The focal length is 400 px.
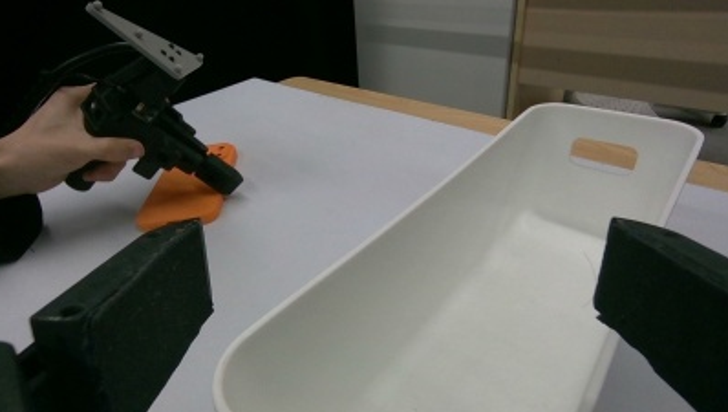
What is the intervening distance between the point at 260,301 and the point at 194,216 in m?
0.127

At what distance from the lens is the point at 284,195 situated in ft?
1.281

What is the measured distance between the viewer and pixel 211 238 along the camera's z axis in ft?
1.127

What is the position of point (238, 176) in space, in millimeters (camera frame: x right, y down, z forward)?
(-122, -29, 388)

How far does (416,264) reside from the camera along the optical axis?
0.209 m

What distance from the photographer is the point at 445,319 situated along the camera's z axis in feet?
0.802

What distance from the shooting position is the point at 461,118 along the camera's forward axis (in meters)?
0.557

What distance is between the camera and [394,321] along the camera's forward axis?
0.685 ft

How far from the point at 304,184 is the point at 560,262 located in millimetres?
244

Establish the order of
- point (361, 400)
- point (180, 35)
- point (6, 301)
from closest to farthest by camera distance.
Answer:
point (361, 400)
point (6, 301)
point (180, 35)

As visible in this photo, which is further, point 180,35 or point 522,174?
point 180,35

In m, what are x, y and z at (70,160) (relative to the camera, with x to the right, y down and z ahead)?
(-0.236, -0.037, 0.318)

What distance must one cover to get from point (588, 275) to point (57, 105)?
42.5 centimetres

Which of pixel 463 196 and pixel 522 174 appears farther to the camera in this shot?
pixel 522 174

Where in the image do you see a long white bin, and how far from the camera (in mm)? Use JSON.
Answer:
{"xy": [491, 288], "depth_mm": 263}

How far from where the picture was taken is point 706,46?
3.516 ft

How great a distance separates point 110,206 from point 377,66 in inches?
61.82

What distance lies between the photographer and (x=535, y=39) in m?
1.349
